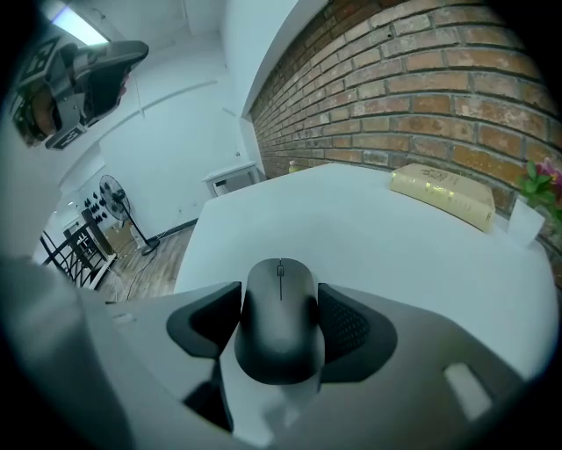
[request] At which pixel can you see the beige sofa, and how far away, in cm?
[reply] This image doesn't seem to have a beige sofa in it.
